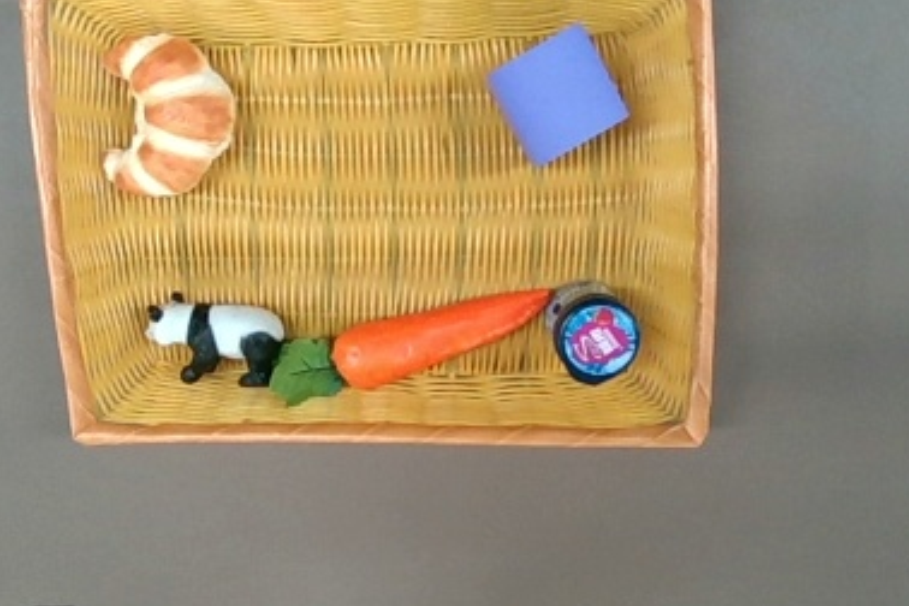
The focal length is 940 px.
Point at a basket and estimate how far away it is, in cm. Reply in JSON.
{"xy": [373, 191], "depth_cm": 60.3}
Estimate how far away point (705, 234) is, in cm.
53.6
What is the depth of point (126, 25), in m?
0.570
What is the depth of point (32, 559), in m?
0.669
